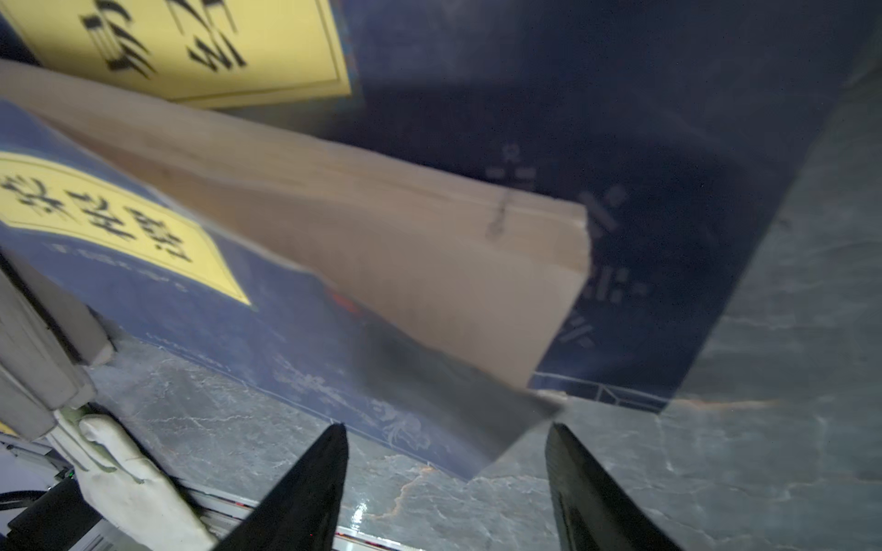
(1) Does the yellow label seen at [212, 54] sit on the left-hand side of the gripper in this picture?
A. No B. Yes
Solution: B
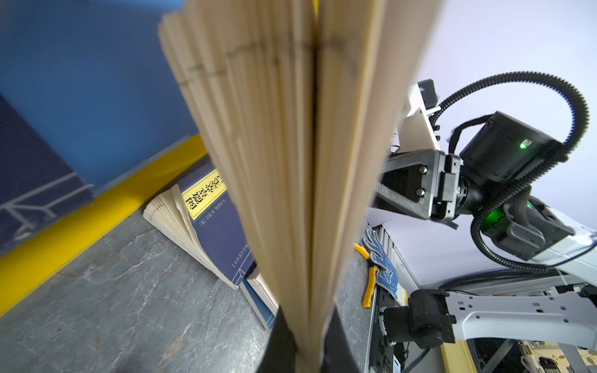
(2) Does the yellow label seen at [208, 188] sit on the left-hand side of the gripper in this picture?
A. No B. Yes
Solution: B
